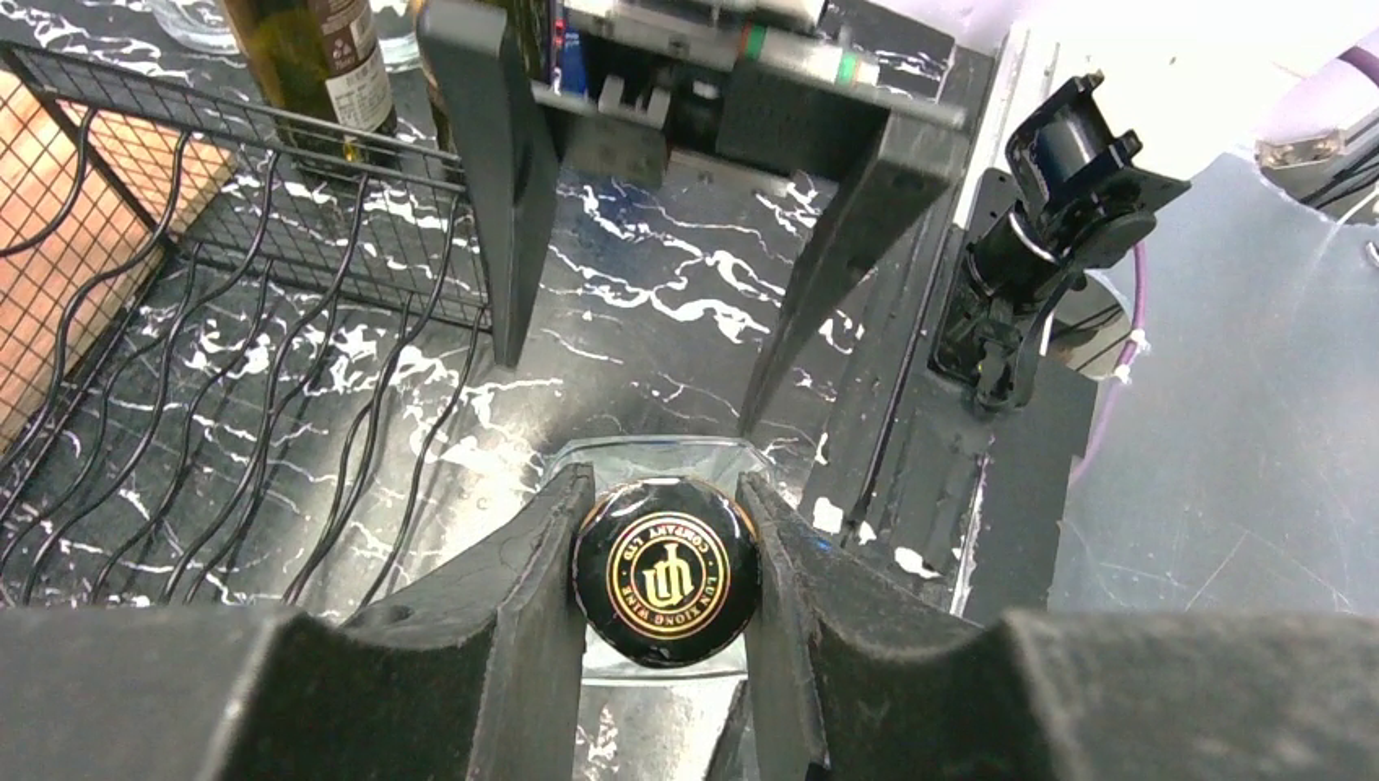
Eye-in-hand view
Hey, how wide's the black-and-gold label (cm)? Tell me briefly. Measured across, the black-and-gold label comes to 1.9 cm.
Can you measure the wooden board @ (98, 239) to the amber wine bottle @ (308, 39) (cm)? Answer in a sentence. The distance of the wooden board @ (98, 239) from the amber wine bottle @ (308, 39) is about 17.0 cm.
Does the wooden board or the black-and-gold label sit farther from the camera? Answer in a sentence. In this photo, of the wooden board and the black-and-gold label, the more distant one is the wooden board.
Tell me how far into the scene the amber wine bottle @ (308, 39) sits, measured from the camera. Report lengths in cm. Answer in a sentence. The photo places the amber wine bottle @ (308, 39) at a depth of 36.2 cm.
